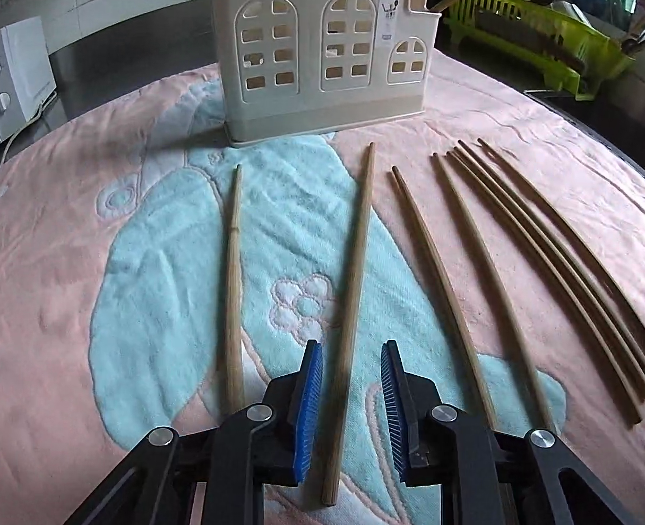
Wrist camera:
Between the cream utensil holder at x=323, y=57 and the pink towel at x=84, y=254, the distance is 22 cm.
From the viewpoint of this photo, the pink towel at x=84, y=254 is 18 cm away.
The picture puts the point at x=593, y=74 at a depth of 48 cm.
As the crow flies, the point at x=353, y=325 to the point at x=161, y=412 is 10 cm.
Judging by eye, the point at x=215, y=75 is 39 cm from the camera.
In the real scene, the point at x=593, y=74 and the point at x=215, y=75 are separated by 82 cm, point to point.
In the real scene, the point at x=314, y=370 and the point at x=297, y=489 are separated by 5 cm, point to point.
